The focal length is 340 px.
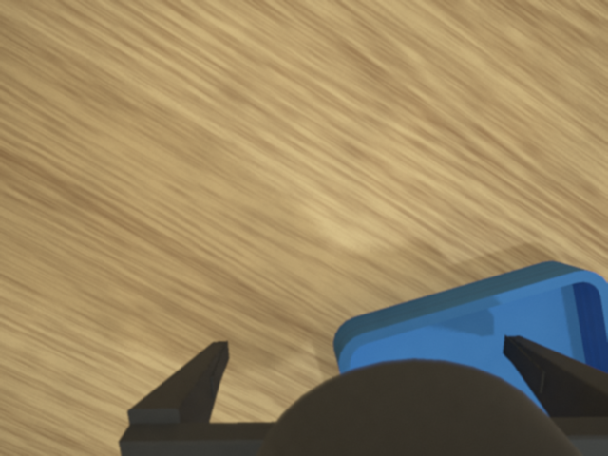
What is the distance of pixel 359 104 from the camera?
118 mm

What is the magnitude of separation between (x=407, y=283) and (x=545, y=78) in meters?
0.088

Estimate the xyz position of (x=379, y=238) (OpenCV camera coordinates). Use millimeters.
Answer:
(28, 4, 125)

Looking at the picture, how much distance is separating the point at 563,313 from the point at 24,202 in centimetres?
20.2

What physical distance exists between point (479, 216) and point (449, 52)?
0.059m

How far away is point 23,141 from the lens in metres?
0.114

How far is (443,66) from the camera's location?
0.117m

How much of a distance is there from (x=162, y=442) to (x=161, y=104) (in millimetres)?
100

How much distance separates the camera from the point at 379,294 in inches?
5.03

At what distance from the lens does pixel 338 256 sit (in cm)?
12.5

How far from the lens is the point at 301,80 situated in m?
0.116

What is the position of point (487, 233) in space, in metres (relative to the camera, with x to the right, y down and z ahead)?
(0.069, 0.002, 0.127)

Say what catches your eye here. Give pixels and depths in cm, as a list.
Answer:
- tray (483, 332): 12.9 cm

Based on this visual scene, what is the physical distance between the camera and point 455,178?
12.3 centimetres

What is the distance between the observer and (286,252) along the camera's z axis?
12.4cm
